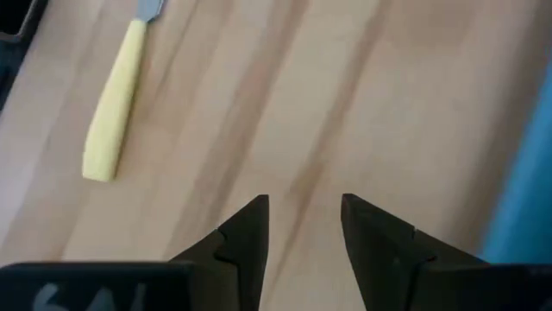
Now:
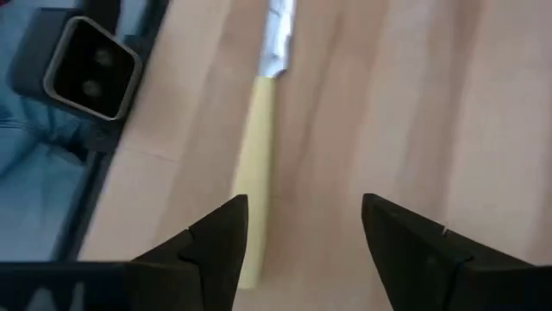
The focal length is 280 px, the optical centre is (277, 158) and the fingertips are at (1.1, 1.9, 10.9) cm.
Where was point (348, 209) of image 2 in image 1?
[189, 134]
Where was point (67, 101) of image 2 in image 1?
out of view
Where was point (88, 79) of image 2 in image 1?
out of view
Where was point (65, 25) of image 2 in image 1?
out of view
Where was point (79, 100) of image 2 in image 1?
out of view
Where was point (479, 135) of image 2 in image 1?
[287, 92]
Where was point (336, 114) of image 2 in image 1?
[190, 58]
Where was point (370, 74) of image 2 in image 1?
[222, 30]
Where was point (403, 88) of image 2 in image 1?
[243, 46]
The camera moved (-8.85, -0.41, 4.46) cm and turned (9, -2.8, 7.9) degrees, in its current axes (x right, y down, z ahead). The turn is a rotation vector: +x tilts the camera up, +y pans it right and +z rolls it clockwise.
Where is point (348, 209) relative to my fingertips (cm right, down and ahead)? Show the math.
Same point in image 1: (189, 134)
Lens distortion: small
Corrected for the turn = (189, 134) rotated by (-9, 2.8, -7.9) degrees = (204, 189)
Shift in x = 204 - 348 = -144 px
Pixels from centre = 204 - 277 = -73 px
Depth = (focal length * move right - pixels from centre * move ahead) / shift = (280 * (-8.85) - (-73) * 4.46) / (-144) = (-2478 - (-325.58)) / (-144) = -2152.42 / (-144) = 14.9 cm
Right of the camera = (x - centre x) * depth / focal length = (348 - 277) * 14.9 / 280 = 3.8 cm
Down from the camera = (y - centre y) * depth / focal length = (209 - 158) * 14.9 / 280 = 2.7 cm
From the fingertips = (right, down, depth) - fingertips = (3.8, 2.7, 14.9) - (1.1, 1.9, 10.9) = (2.7, 0.8, 4.0) cm
Between the fingers? no
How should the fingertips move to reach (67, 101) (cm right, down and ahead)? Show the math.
Same point in image 1: out of view, so can't triangulate
Depth ≈ 14.0 cm
Right of the camera ≈ -10.7 cm
Down from the camera ≈ -2.9 cm
From the fingertips = (right, down, depth) - fingertips = (-10.7, -2.9, 14.0) - (1.1, 1.9, 10.9) = (-11.8, -4.8, 3.1) cm
Between the fingers? no
